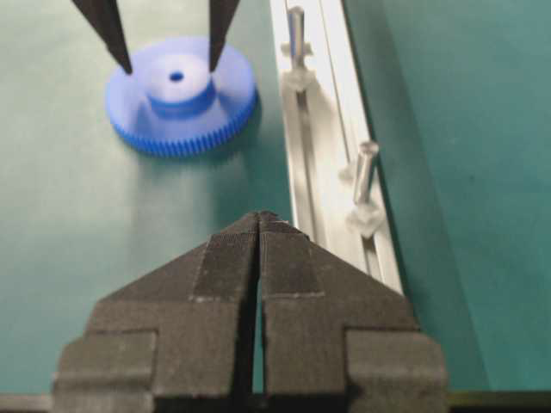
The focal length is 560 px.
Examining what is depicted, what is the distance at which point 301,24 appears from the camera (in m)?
0.384

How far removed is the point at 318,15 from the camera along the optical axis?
462 millimetres

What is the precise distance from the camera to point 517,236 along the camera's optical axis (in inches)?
14.40

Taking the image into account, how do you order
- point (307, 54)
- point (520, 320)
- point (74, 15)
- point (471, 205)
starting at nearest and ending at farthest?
point (520, 320) → point (471, 205) → point (307, 54) → point (74, 15)

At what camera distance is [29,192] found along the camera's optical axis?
1.336 ft

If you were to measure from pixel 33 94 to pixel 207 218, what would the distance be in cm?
19.8

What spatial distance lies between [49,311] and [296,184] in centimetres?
18.0

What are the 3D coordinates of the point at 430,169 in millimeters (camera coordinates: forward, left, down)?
(396, -113, -32)

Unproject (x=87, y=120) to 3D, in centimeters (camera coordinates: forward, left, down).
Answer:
(44.1, 14.6, -7.5)

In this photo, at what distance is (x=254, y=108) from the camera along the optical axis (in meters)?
0.435

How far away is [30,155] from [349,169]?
0.242m

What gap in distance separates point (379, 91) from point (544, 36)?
0.496 ft

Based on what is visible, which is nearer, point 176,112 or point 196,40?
point 176,112

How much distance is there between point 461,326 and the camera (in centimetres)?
33.5

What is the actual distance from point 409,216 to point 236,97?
0.156 m

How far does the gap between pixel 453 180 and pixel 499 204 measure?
35 millimetres

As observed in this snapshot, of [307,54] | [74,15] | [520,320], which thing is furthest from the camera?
[74,15]

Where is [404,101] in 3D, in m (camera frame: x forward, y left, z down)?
(0.431, -0.102, -0.087)

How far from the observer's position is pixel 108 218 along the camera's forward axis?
39.1cm

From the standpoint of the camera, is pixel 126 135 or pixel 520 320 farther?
pixel 126 135

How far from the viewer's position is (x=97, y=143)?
428mm

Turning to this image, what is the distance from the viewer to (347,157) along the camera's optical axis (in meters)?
0.385
